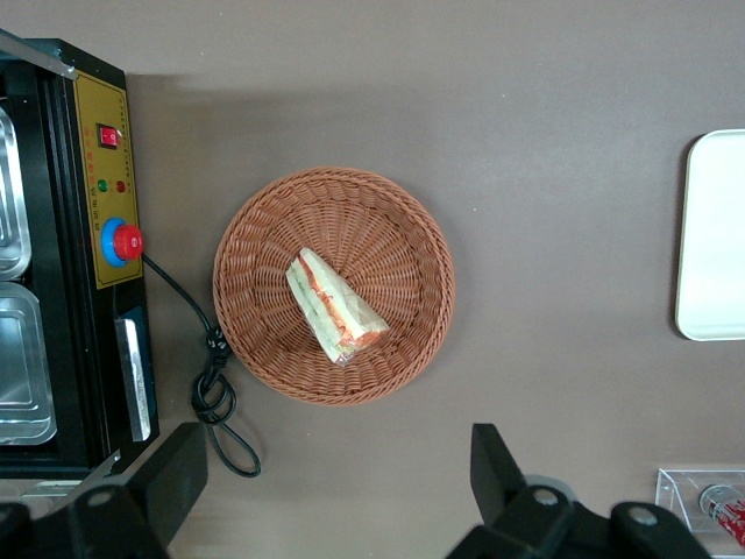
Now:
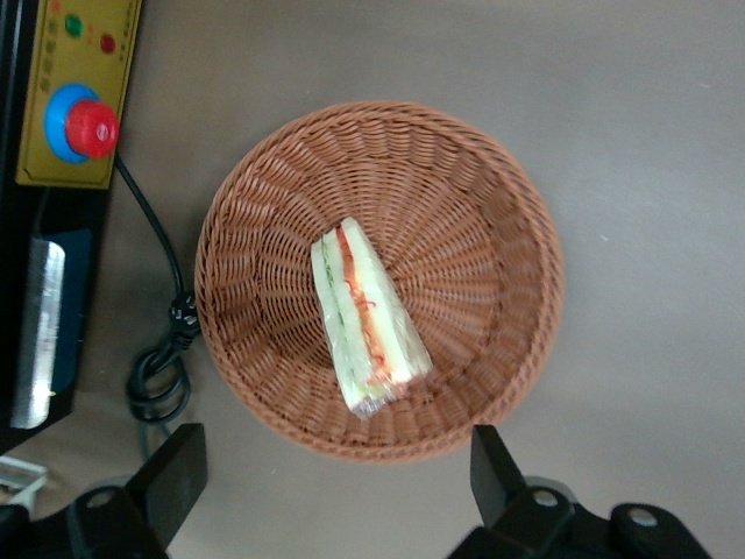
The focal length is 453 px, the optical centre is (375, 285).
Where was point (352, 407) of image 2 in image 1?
[336, 362]
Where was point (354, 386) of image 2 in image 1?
[332, 348]
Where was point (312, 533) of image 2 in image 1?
[348, 469]
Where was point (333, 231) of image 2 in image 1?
[296, 259]
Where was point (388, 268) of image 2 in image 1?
[339, 272]
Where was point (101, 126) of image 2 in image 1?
[133, 238]
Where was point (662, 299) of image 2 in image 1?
[526, 237]
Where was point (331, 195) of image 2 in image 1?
[288, 236]
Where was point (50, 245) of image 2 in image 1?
[125, 320]
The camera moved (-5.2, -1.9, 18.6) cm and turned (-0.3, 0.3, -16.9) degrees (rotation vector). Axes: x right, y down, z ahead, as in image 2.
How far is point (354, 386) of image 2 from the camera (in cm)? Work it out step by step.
In image 1: (332, 348)
Lens distortion: small
With the camera's turn undone = (332, 348) rotated by (0.3, -0.3, 16.9) degrees = (314, 330)
Parallax in y = 330 - 386 = -56 px
Pixels from centre = 330 - 285 = 45 px
Depth = (focal length * move down - pixels from centre * move ahead) / parallax = (453 * (-1.9) - 45 * 18.6) / (-56) = (-860.7 - 837) / (-56) = -1697.7 / (-56) = 30.3 cm
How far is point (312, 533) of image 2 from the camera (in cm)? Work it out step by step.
In image 1: (348, 469)
Lens distortion: small
With the camera's turn undone = (348, 469) rotated by (0.3, -0.3, 16.9) degrees = (294, 450)
Parallax in y = 450 - 533 = -83 px
Pixels from centre = 450 - 285 = 165 px
Depth = (focal length * move down - pixels from centre * move ahead) / parallax = (453 * (-1.9) - 165 * 18.6) / (-83) = (-860.7 - 3069) / (-83) = -3929.7 / (-83) = 47.3 cm
